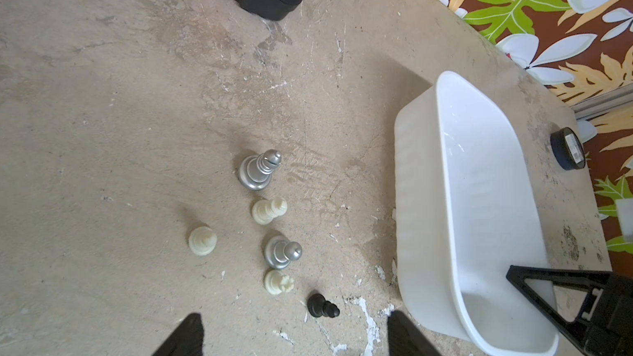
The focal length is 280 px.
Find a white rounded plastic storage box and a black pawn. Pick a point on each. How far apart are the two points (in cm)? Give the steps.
White rounded plastic storage box: at (468, 226), depth ≈ 33.8 cm
Black pawn: at (320, 306), depth ≈ 23.0 cm
Gap across the image ≈ 19.4 cm
Depth gap = 33.8 − 23.0 = 10.8 cm
Straight-line distance = √(gap across the image² + depth gap²) = √(19.4² + 10.8²) = 22.2 cm
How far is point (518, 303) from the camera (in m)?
0.279
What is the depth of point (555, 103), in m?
0.630
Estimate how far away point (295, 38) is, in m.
0.307
